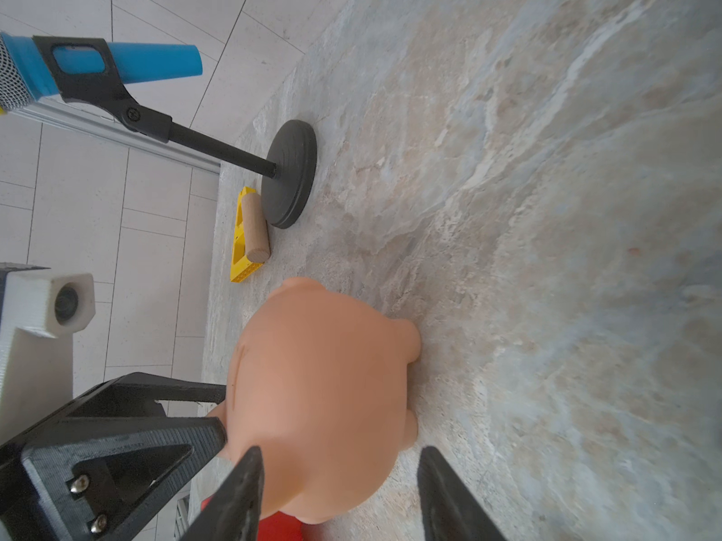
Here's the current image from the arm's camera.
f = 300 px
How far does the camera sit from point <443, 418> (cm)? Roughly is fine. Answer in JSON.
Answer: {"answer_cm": 18}
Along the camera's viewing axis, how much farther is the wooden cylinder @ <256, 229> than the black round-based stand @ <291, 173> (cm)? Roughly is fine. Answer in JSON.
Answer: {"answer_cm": 6}
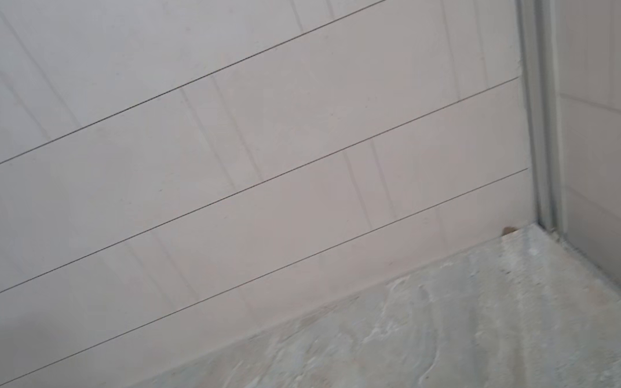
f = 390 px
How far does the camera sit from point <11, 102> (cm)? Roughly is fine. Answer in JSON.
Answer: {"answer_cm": 50}
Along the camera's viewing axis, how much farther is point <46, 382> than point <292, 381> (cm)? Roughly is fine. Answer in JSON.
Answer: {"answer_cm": 14}
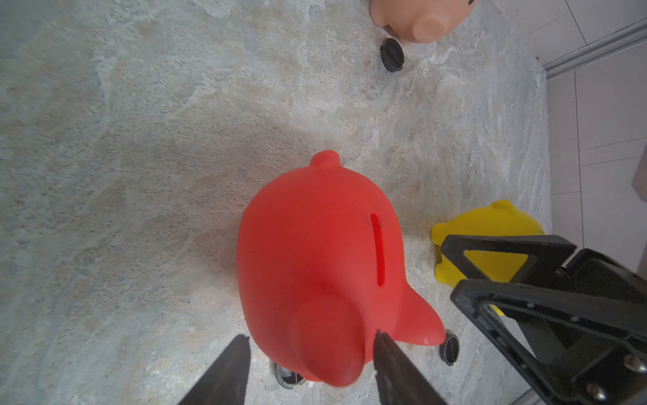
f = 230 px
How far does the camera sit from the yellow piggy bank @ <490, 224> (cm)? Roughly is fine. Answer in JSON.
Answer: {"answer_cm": 24}
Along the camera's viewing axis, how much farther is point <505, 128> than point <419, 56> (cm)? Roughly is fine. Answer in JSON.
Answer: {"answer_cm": 14}
